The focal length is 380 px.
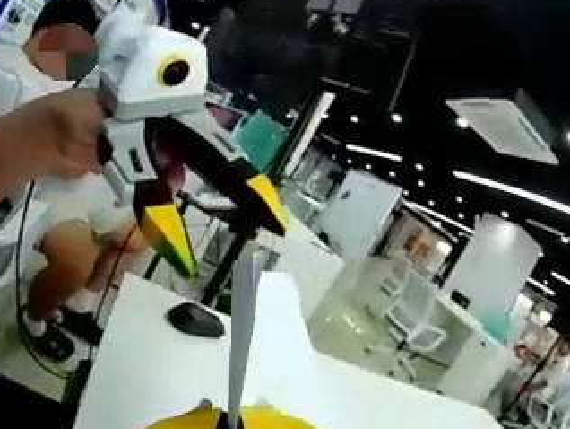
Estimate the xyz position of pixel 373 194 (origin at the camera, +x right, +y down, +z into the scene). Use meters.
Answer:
(0.680, -0.154, 2.834)

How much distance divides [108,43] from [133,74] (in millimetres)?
36

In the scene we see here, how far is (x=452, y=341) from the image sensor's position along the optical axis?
3.609 meters

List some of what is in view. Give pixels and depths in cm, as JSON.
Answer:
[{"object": "black mouse", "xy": [192, 320], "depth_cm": 57.1}, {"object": "seated person", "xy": [74, 223], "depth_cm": 106.4}]

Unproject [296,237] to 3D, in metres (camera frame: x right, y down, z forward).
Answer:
(0.070, 0.138, 2.251)

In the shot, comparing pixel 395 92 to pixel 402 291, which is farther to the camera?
pixel 402 291

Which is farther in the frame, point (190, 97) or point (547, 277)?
point (547, 277)

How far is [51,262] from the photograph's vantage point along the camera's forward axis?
102.3cm

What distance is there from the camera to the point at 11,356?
1061 millimetres

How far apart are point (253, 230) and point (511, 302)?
5.702m

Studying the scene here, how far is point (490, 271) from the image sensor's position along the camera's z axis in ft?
17.849

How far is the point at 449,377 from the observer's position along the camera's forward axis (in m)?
3.364

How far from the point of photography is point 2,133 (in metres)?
0.283

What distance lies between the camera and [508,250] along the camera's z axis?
17.496 ft

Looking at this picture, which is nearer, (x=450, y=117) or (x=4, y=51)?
(x=4, y=51)

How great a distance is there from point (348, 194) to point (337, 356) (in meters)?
1.348

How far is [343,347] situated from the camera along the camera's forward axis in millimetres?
3211

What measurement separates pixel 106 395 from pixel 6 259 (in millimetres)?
680
